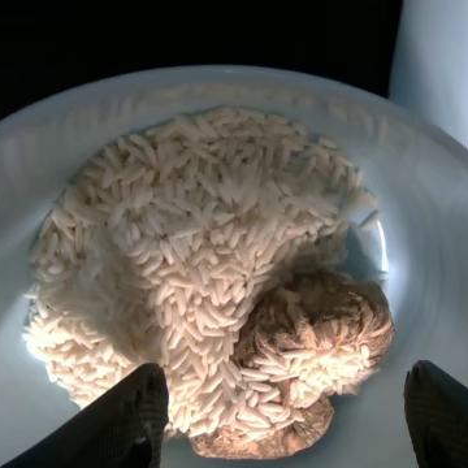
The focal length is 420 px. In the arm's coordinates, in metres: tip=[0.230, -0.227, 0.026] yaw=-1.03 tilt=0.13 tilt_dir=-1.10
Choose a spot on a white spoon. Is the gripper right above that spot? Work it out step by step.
White spoon: at (436, 52)
Going straight down, the gripper lands at: (281, 365)
Offset right in the image ~ 0.037 m
Offset up in the image ~ 0.068 m
Image right, in the arm's axes = (cos(yaw), sin(yaw)) = (cos(-1.03), sin(-1.03)) = (0.515, -0.857)
Image up, in the arm's axes = (-sin(yaw), cos(yaw)) = (0.857, 0.515)
Move = offset right * image right + offset up * image up = 0.037 * (0.515, -0.857) + 0.068 * (0.857, 0.515) = (0.077, 0.003) m
Target = tip + move = (0.230, -0.227) + (0.077, 0.003) = (0.307, -0.224) m
Length of the move = sqrt(0.077**2 + 0.003**2) = 0.077 m
Lined up (within 0.02 m)? 0.077 >= 0.02, so no
